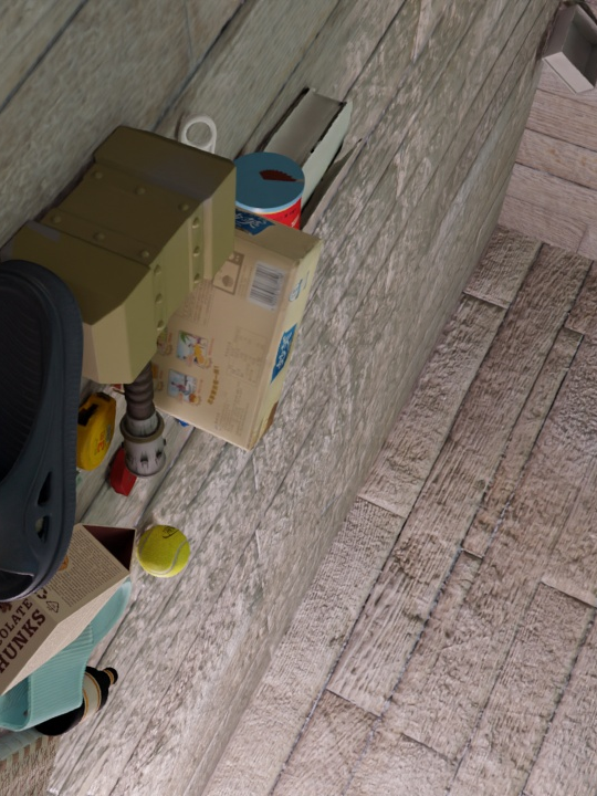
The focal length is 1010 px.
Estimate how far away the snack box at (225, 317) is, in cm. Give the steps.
Opposite edges: (268, 221), (197, 429)
Actual size ≈ 19.6 cm
Size in the image = √((268 - 197)² + (429 - 221)²) = 220 px
Depth = focal length · actual size / size in the image = 1010 · 19.6 / 220 = 90.0 cm
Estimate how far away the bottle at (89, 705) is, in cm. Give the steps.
Opposite edges: (112, 667), (51, 737)
Actual size ≈ 11.1 cm
Size in the image = √((112 - 51)² + (737 - 667)²) = 93 px
Depth = focal length · actual size / size in the image = 1010 · 11.1 / 93 = 120.5 cm
